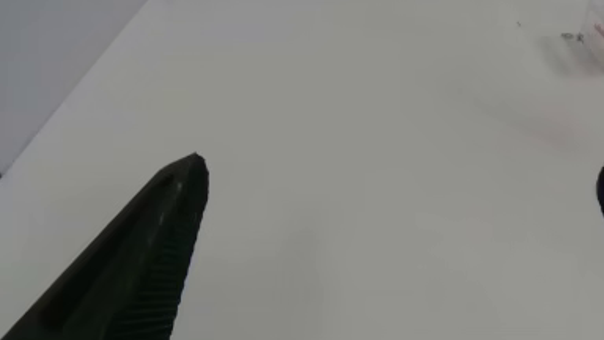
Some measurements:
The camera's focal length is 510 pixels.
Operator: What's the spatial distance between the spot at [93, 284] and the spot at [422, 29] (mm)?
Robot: 469mm.
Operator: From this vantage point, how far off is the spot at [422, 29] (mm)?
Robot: 497mm.
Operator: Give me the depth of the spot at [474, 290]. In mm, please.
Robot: 264mm.
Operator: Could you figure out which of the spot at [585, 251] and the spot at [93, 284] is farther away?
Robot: The spot at [585, 251].
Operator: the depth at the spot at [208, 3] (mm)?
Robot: 583mm.
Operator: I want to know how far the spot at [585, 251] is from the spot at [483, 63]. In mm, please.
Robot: 215mm.
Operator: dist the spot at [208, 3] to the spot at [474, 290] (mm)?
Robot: 449mm.
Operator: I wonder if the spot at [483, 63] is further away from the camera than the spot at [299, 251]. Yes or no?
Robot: Yes.
